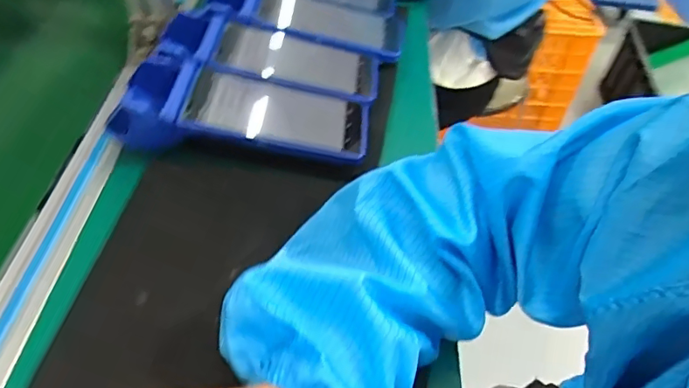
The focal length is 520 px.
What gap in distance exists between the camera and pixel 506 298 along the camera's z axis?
37.4 cm

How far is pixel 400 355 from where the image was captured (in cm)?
29.4

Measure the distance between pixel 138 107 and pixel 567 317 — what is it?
36.2cm

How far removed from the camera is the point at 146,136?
0.442 m

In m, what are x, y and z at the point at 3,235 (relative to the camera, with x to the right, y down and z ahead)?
(-0.551, 0.067, 0.839)

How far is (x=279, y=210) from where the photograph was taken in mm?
470

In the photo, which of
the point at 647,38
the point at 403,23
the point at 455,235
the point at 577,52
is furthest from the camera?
the point at 647,38

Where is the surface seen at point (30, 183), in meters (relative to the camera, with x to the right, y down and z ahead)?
(-0.496, -0.017, 0.821)

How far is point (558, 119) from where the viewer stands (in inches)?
60.00

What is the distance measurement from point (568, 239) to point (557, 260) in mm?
18

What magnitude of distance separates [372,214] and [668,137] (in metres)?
0.175

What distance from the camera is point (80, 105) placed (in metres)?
0.780

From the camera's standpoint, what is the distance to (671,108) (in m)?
0.282

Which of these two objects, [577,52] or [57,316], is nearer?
[57,316]

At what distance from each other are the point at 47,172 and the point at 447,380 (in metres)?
0.724

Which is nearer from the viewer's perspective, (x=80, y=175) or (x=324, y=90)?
(x=80, y=175)

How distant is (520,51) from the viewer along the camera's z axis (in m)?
0.899

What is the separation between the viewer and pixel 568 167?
32.6 centimetres

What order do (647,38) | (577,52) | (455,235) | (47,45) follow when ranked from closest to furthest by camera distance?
(455,235) < (47,45) < (577,52) < (647,38)

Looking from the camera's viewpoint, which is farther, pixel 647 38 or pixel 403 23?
pixel 647 38

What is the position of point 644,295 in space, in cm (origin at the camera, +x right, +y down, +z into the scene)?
(14.9, 5.1, 25.8)

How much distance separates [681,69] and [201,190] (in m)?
1.727

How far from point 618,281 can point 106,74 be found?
722 mm
